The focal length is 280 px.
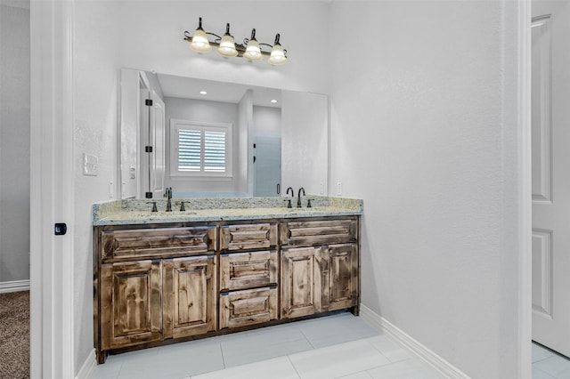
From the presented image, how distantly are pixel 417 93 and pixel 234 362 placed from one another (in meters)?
2.04

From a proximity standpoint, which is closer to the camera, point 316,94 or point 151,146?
point 151,146

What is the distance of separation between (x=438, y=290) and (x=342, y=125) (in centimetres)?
156

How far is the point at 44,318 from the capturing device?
51.2 inches

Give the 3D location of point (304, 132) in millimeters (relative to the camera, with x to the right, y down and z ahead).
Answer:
(190, -570, 2797)

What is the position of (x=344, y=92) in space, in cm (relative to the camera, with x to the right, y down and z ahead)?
(54, -88, 258)

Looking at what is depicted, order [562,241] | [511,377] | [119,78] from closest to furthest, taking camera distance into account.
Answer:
1. [511,377]
2. [562,241]
3. [119,78]

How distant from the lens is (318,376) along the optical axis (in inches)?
63.6

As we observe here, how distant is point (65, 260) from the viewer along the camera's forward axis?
1325 mm

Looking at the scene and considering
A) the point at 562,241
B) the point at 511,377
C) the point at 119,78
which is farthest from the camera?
the point at 119,78

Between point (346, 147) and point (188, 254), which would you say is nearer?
point (188, 254)

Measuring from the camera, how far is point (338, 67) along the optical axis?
2.66 m

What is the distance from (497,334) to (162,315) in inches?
73.2

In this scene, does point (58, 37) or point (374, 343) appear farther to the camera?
point (374, 343)

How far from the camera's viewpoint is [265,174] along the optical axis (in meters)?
2.65

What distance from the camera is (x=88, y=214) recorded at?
1.60 metres

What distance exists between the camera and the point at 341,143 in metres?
2.62

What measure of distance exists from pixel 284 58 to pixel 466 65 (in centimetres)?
150

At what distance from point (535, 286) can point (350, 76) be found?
6.77ft

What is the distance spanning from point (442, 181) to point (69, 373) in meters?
2.17

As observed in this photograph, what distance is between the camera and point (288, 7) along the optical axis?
2654mm

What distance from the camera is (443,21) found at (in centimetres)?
162

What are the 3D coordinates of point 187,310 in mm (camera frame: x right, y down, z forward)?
(-643, 802, 1860)
